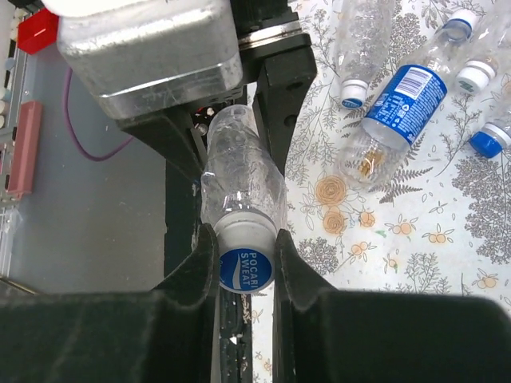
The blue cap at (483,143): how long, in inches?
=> Estimated 1.2 inches.
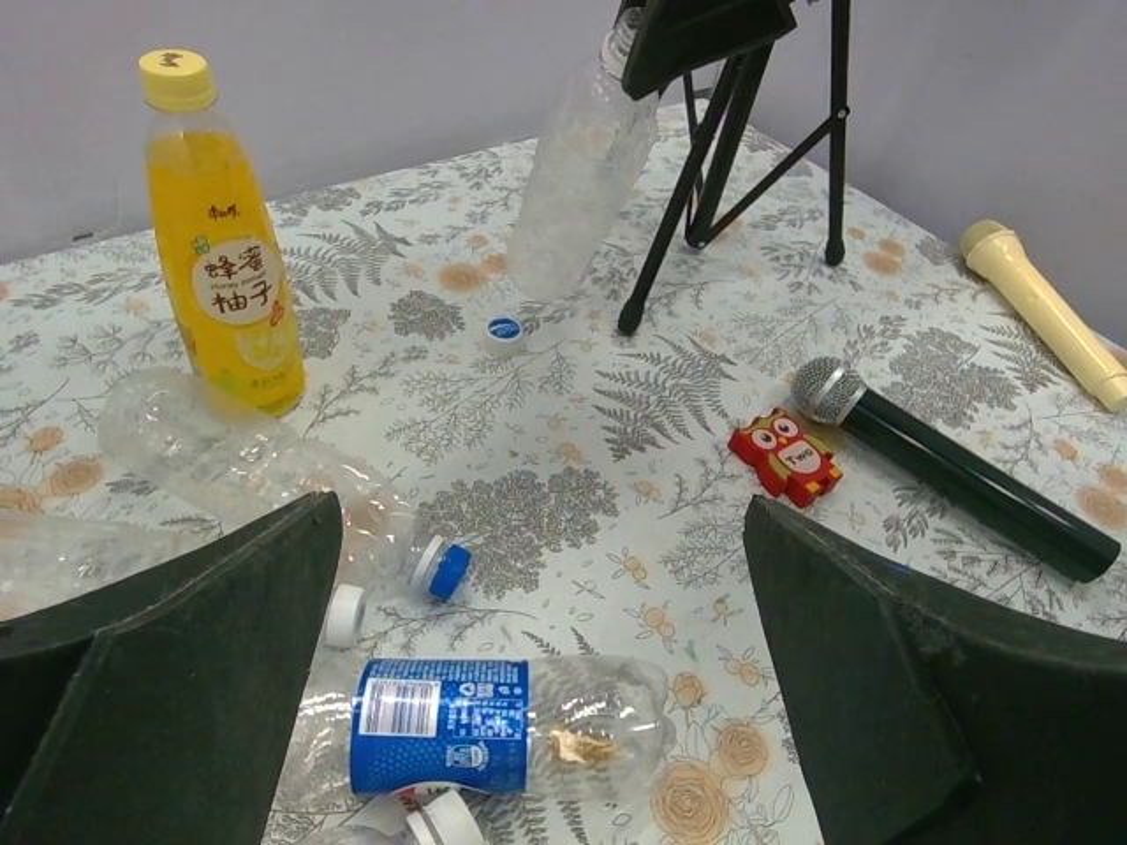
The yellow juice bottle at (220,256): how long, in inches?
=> Estimated 8.1 inches.
